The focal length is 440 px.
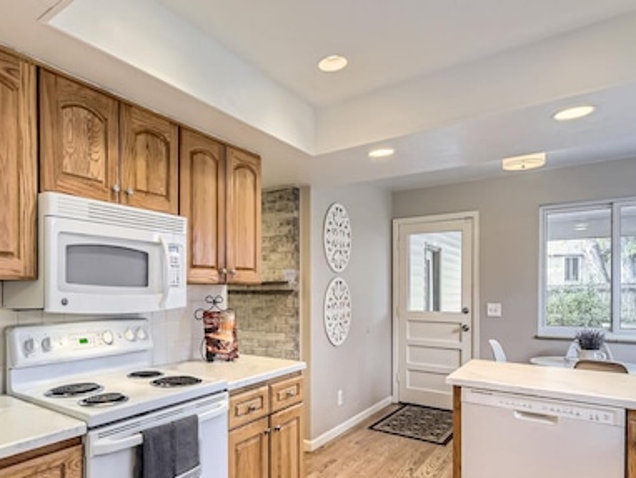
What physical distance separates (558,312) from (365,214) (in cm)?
214

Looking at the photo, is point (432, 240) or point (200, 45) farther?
point (432, 240)

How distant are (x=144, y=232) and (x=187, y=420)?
0.86m

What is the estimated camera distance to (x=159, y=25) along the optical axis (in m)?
1.80

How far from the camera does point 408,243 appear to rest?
5440 mm

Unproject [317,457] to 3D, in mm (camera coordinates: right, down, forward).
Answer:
(-25, 1812, 3485)

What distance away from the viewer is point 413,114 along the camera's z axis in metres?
2.58

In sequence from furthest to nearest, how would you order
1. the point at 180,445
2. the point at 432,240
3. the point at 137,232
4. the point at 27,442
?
1. the point at 432,240
2. the point at 137,232
3. the point at 180,445
4. the point at 27,442

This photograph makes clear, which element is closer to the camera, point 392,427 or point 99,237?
point 99,237

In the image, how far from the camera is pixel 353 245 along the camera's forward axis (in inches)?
179

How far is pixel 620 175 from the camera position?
476cm

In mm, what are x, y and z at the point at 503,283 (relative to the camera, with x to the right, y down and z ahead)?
(1861, 518, 5032)

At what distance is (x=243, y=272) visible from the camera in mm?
2681

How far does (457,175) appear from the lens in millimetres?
5047

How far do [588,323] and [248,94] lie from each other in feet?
13.5

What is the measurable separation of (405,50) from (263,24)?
0.71 m

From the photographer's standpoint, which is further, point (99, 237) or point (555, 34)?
point (555, 34)

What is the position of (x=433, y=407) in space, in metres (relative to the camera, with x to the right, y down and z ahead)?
(1.26, 1.95, 5.13)

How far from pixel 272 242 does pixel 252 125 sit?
5.24ft

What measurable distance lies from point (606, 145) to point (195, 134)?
11.7ft

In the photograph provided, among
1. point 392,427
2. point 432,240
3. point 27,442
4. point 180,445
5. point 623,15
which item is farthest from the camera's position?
point 432,240

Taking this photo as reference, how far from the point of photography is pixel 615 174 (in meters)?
4.78

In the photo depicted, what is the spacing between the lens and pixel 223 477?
5.89 ft
